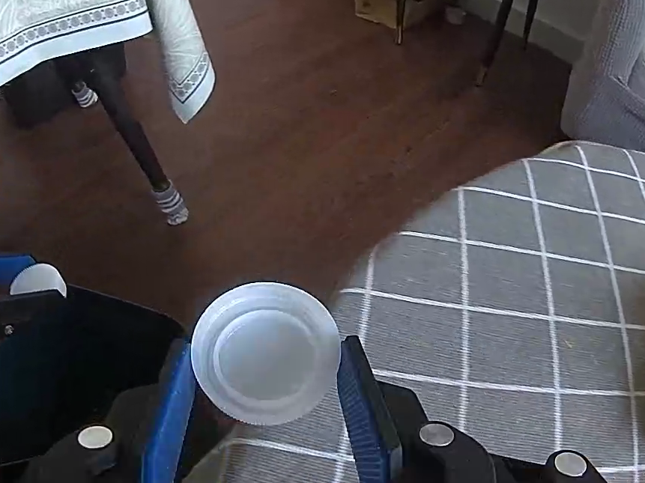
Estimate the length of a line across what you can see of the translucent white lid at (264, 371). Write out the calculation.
Actual span ≈ 4.0 cm
Endpoints: (264, 282), (264, 425)
Apparent span = 425 − 282 = 143 px
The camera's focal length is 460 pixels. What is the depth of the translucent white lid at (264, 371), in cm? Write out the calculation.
Depth = focal length × actual span / apparent span = 460 × 4.0 / 143 = 12.9 cm
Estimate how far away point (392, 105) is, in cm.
110.7
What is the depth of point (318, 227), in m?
0.87
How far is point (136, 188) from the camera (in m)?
0.96
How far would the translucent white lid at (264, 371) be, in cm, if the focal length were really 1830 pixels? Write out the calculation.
Depth = focal length × actual span / apparent span = 1830 × 4.0 / 143 = 51.2 cm
